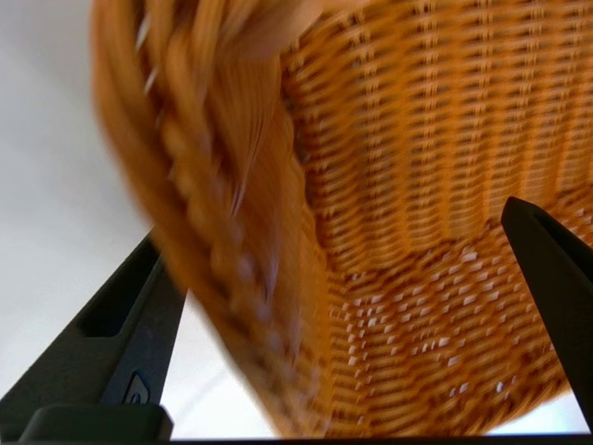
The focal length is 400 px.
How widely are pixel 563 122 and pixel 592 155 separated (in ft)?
0.13

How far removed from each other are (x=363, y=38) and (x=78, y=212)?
12.0 centimetres

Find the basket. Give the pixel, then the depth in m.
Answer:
(453, 124), 0.167 m

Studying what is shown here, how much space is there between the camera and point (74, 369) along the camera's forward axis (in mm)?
70

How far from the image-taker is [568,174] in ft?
0.68

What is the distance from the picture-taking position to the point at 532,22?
15.1cm

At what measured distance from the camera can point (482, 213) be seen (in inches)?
8.00

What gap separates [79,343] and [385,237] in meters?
0.14

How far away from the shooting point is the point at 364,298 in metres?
0.20

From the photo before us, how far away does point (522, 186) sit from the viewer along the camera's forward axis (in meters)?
0.20

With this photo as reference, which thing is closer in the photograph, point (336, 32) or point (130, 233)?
point (336, 32)

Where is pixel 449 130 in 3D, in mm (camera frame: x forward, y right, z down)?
(168, 67, -40)

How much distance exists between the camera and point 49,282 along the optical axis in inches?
6.49

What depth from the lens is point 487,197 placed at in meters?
0.20

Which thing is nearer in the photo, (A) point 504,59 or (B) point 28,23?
(B) point 28,23

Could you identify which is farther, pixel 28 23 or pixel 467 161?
pixel 467 161

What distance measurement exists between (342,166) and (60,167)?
10.2 centimetres

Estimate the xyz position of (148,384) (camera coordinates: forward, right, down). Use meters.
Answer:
(0.084, -0.030, 0.033)
